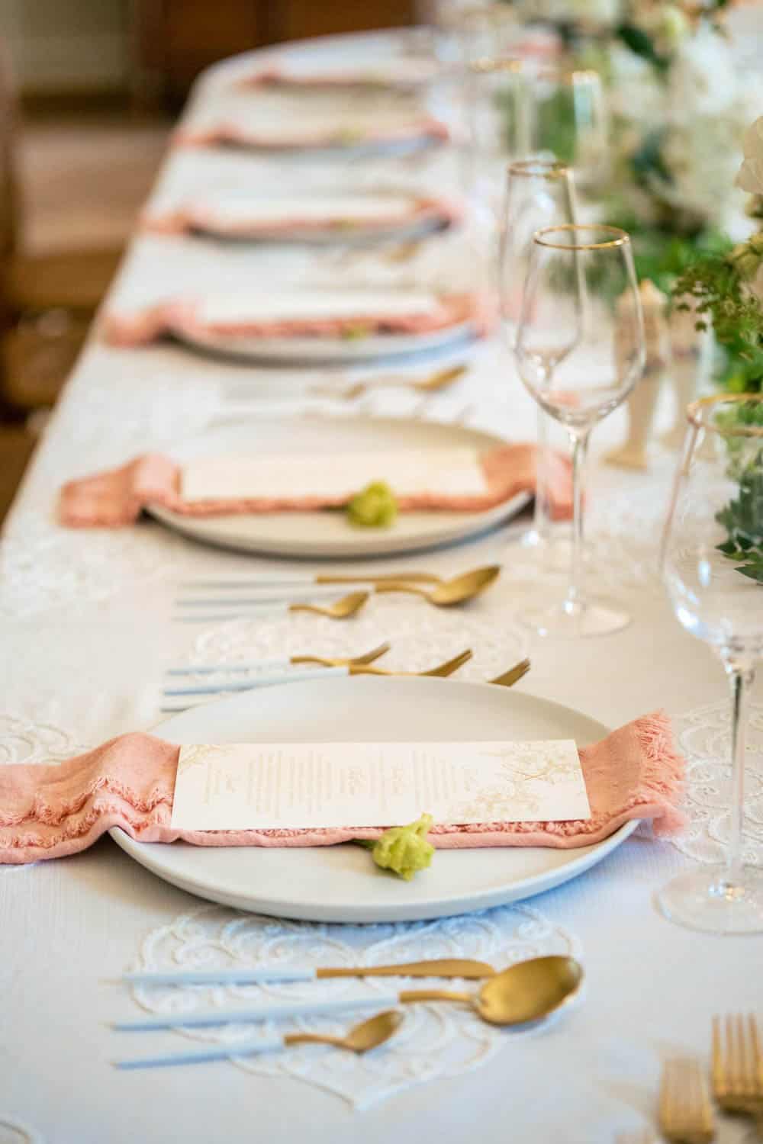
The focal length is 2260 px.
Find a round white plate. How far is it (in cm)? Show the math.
Location: (349, 865)
Endpoints: (111, 833), (632, 824)
Span in pixels = √((632 - 111)² + (833 - 824)²) = 521 px
Actual span ≈ 26.1 cm
Distance = focal length · actual span / span in pixels = 2260 · 26.1 / 521 = 113.2 cm
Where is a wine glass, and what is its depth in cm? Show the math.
Location: (580, 374)
Endpoints: (577, 635), (580, 223)
Span in pixels = √((580 - 577)² + (635 - 223)²) = 412 px
Actual span ≈ 25.5 cm
Distance = focal length · actual span / span in pixels = 2260 · 25.5 / 412 = 139.9 cm
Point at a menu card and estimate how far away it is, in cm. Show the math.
Location: (378, 784)
Endpoints: (175, 787), (584, 780)
Span in pixels = √((584 - 175)² + (787 - 780)²) = 409 px
Actual span ≈ 21.2 cm
Distance = focal length · actual span / span in pixels = 2260 · 21.2 / 409 = 117.1 cm
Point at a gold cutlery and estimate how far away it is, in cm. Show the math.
Location: (487, 1004)
Endpoints: (117, 1027), (580, 983)
Span in pixels = √((580 - 117)² + (1027 - 983)²) = 465 px
Actual span ≈ 21.5 cm
Distance = focal length · actual span / span in pixels = 2260 · 21.5 / 465 = 104.5 cm
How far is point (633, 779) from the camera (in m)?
1.161
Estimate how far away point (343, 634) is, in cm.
140.2
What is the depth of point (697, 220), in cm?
213.3
